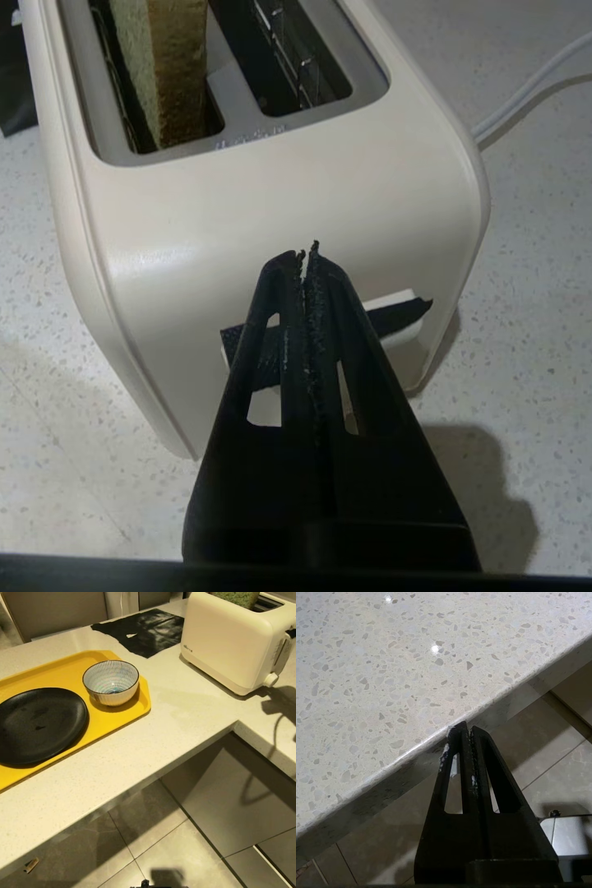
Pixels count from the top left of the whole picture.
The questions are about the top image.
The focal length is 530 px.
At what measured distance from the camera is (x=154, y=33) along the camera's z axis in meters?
0.152

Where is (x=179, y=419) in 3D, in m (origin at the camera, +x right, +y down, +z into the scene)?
(-0.042, 0.044, 0.188)

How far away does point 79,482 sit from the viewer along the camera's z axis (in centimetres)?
25.1

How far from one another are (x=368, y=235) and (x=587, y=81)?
0.368 meters

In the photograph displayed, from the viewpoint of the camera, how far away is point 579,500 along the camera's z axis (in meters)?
0.268

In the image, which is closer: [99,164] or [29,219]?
[99,164]

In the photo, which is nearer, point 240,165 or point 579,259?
point 240,165

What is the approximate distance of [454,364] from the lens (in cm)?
30.4

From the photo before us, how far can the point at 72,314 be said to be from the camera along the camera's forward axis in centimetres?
29.4

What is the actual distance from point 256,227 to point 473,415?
20.0cm

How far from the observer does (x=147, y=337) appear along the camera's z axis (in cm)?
14.1

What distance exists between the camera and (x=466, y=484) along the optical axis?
0.889ft

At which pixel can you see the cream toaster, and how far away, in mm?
(247, 215), 139 mm

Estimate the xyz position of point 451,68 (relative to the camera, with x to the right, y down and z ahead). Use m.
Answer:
(0.118, -0.176, 0.422)

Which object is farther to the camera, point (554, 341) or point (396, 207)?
point (554, 341)

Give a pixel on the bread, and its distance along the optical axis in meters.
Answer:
(161, 66), 0.160 meters

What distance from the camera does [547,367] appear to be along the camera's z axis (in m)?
0.305
